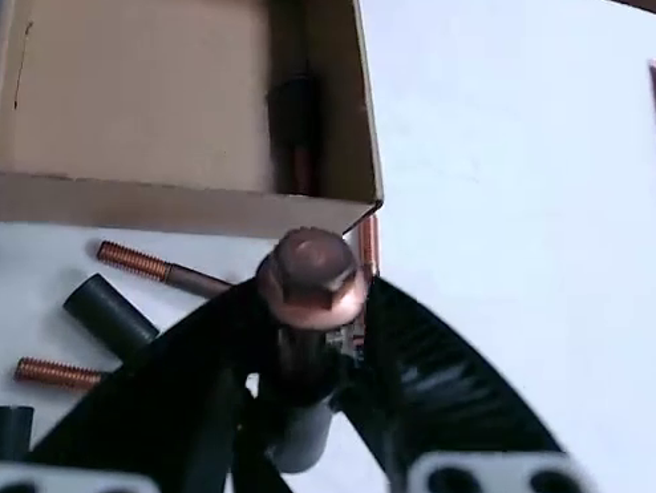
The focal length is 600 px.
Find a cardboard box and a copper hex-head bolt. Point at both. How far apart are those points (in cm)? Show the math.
Cardboard box: at (161, 7), depth ≈ 31.4 cm
Copper hex-head bolt: at (312, 283), depth ≈ 10.5 cm
Gap across the image ≈ 13.8 cm
Depth gap = 31.4 − 10.5 = 20.9 cm
Total distance = √(gap across the image² + depth gap²) = √(13.8² + 20.9²) = 25.0 cm
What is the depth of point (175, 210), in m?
0.242
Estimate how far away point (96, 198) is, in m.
0.226
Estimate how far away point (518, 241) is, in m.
0.345
